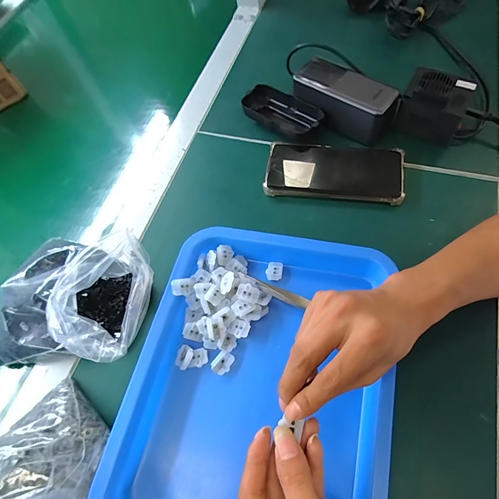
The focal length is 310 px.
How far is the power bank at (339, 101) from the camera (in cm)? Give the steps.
Opposite edges: (293, 74), (394, 119)
Physical span ≈ 14.2 cm
Span in the image = √((394 − 293)² + (119 − 74)²) = 111 px
Distance from the camera = focal length × physical span ÷ span in the image = 310 × 14.2 ÷ 111 = 39.7 cm
